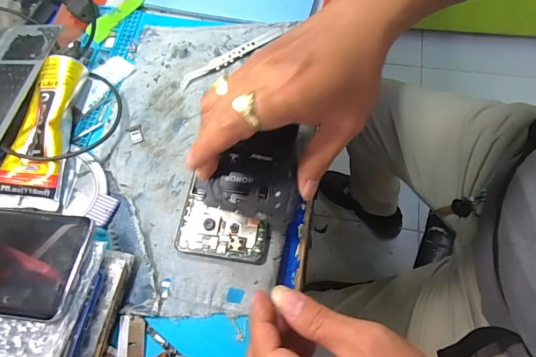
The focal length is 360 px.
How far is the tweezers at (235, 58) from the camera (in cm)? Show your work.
Opposite edges: (180, 84), (282, 30)
Actual size across the line of sight ≈ 11.9 cm
Size in pixels = √((282 − 180)² + (84 − 30)²) = 115 px
Distance from the camera = focal length × actual size ÷ size in pixels = 360 × 11.9 ÷ 115 = 37.3 cm
